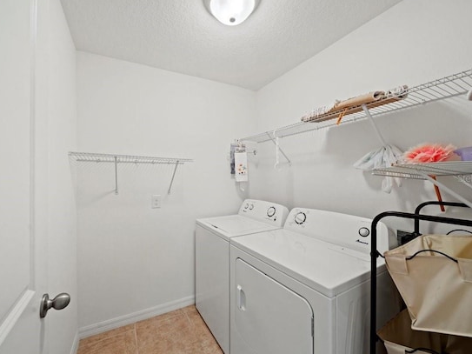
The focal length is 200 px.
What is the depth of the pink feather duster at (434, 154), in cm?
98.7
